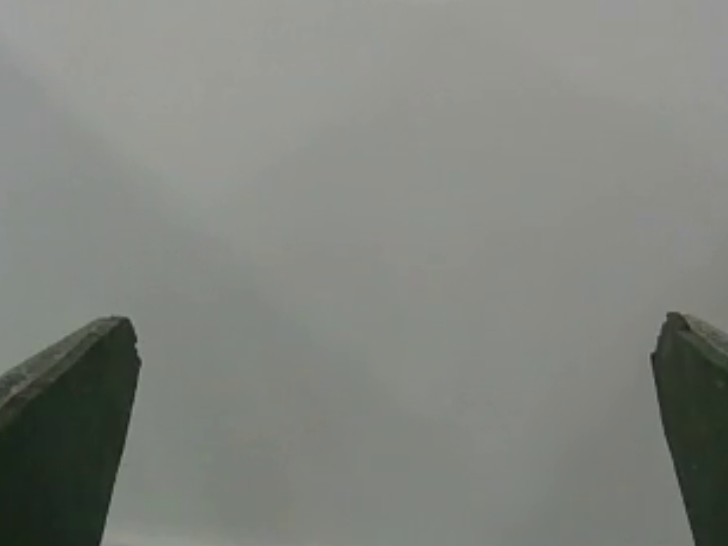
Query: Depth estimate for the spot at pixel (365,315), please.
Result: 706 mm
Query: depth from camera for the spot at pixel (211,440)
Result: 830 mm
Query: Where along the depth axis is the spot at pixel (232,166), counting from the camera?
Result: 671 mm
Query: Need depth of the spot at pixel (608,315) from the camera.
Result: 642 mm
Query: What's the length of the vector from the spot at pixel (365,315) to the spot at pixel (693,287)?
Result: 241 mm
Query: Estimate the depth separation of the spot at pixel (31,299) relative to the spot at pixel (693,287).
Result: 193 mm
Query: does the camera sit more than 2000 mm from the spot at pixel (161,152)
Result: no
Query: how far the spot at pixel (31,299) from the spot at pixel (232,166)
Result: 252 mm
